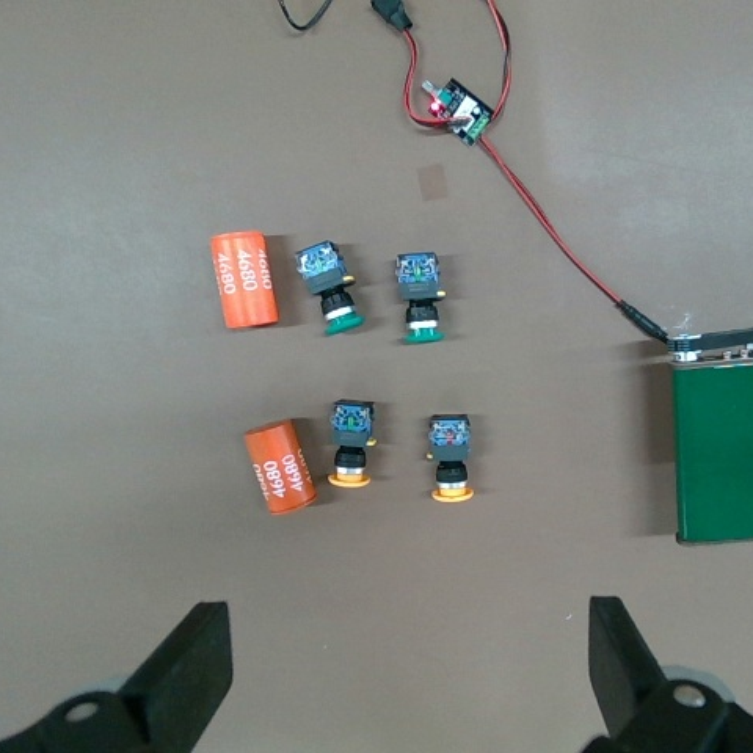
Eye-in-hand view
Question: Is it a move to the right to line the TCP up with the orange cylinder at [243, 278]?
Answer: No

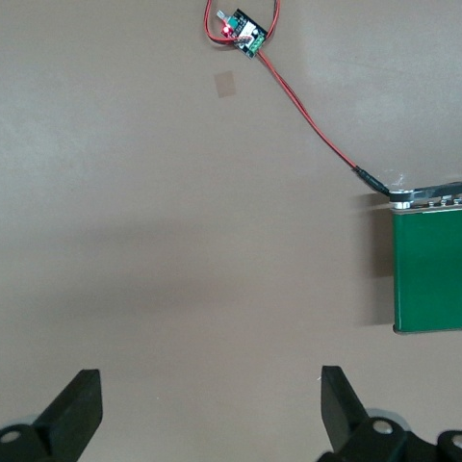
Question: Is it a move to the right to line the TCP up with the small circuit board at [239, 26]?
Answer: Yes

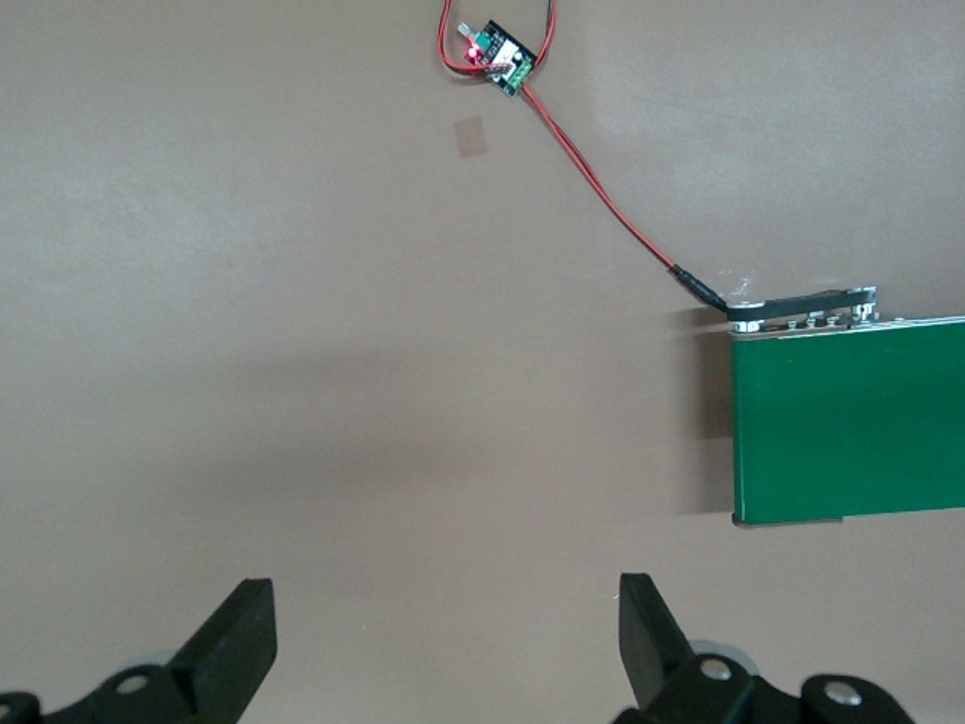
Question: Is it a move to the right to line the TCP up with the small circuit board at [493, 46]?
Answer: Yes

